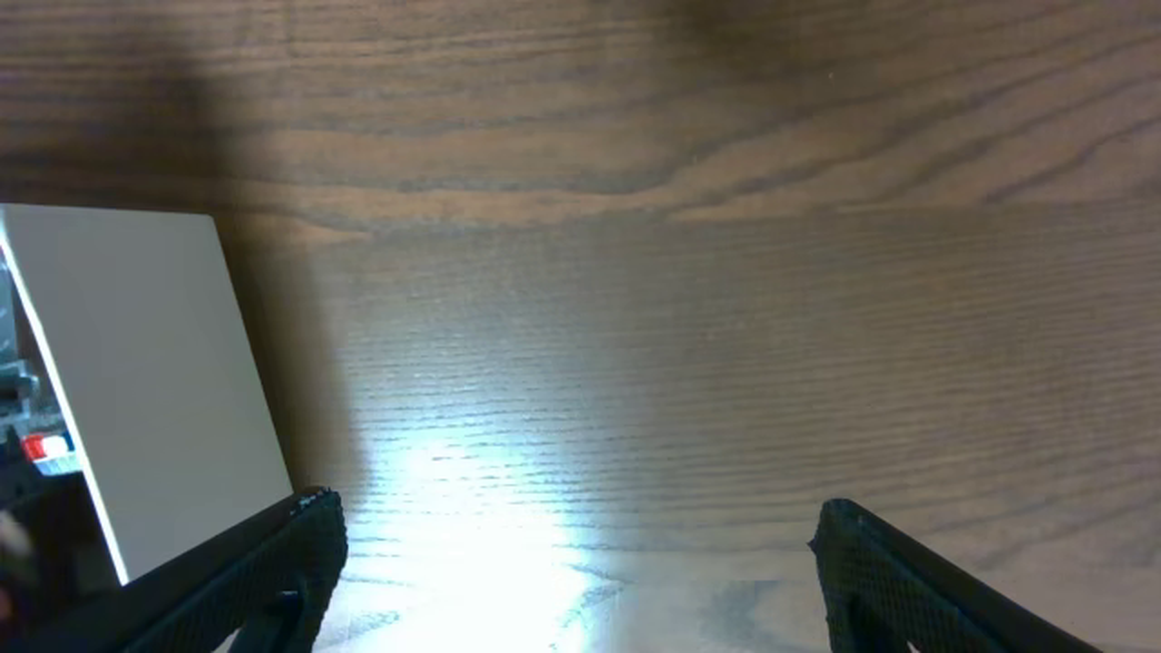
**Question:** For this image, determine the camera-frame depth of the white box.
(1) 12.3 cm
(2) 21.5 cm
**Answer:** (2)

